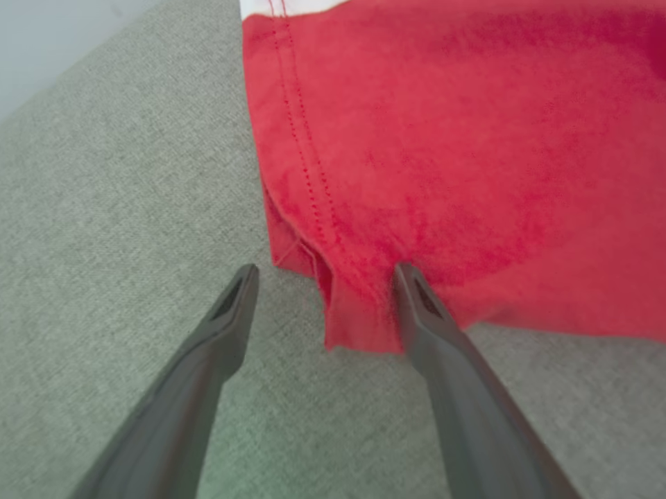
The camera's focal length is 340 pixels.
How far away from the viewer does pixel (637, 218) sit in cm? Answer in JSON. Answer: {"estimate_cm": 10.7}
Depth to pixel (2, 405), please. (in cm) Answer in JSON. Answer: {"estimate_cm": 10.6}
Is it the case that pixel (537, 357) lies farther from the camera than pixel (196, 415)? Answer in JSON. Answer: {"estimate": true}
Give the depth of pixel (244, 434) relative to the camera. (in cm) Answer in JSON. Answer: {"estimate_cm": 9.8}
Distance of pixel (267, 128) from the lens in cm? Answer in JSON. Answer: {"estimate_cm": 12.7}
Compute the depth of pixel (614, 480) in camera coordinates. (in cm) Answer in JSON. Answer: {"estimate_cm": 9.2}
